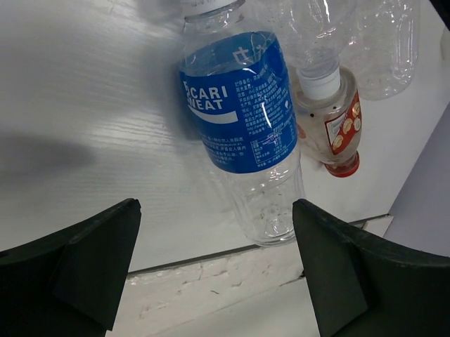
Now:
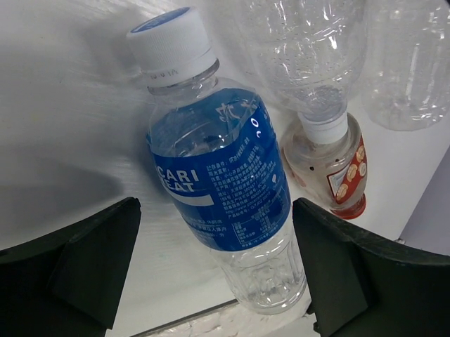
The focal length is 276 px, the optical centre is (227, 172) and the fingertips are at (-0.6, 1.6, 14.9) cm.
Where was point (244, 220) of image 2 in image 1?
[261, 138]
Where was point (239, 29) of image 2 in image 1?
out of view
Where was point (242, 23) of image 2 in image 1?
out of view
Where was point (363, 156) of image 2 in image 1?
[358, 112]
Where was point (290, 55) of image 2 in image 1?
[293, 9]
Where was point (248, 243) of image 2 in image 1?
[263, 163]
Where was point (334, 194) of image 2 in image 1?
[330, 142]
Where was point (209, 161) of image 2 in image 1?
[237, 77]
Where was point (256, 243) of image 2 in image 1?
[270, 165]
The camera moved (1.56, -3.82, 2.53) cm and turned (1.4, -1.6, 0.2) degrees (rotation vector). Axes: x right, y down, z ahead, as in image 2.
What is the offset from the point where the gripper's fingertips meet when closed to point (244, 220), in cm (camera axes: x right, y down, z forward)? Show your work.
In image 1: (261, 138)
Lens distortion: small
Without the rotation = (261, 138) rotated by (-1.4, 1.6, -0.2) degrees = (269, 145)
Parallax in y = 145 - 220 = -75 px
Pixels from centre = 145 - 172 = -27 px
Depth = (focal length · move down - pixels from centre · move ahead) / parallax = (276 · (-3.82) - (-27) · 2.53) / (-75) = (-1054.32 - (-68.31)) / (-75) = -986.01 / (-75) = 13.1 cm
Right of the camera = (x - centre x) · depth / focal length = (244 - 227) · 13.1 / 276 = 0.8 cm
Down from the camera = (y - centre y) · depth / focal length = (220 - 172) · 13.1 / 276 = 2.3 cm
Offset = (right, down, depth) - fingertips = (0.8, 2.3, 13.1) - (-0.6, 1.6, 14.9) = (1.4, 0.7, -1.8) cm
Would closing now pinch that exact spot? maybe
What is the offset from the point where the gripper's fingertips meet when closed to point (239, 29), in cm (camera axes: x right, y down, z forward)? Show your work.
In image 1: out of view, so can't triangulate
Estimated depth ≈ 14.9 cm
Right of the camera = (x - centre x) · depth / focal length = (239 - 227) · 14.9 / 276 = 0.6 cm
Down from the camera = (y - centre y) · depth / focal length = (29 - 172) · 14.9 / 276 = -7.7 cm
Offset = (right, down, depth) - fingertips = (0.6, -7.7, 14.9) - (-0.6, 1.6, 14.9) = (1.2, -9.3, 0.0) cm
Would closing now pinch that exact spot? no
